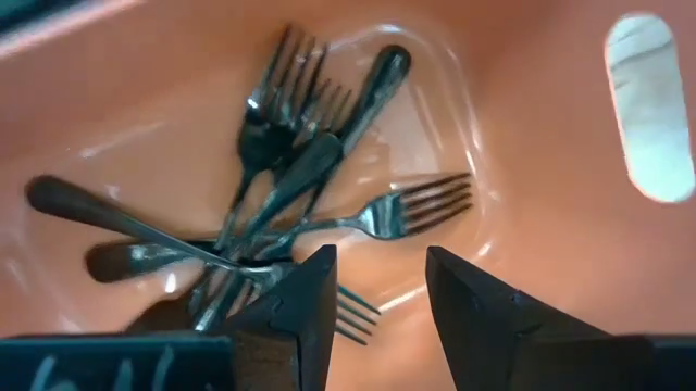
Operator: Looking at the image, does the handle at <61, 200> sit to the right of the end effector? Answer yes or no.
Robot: No.
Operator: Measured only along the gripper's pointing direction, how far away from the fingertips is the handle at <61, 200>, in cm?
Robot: Approx. 5.8 centimeters.
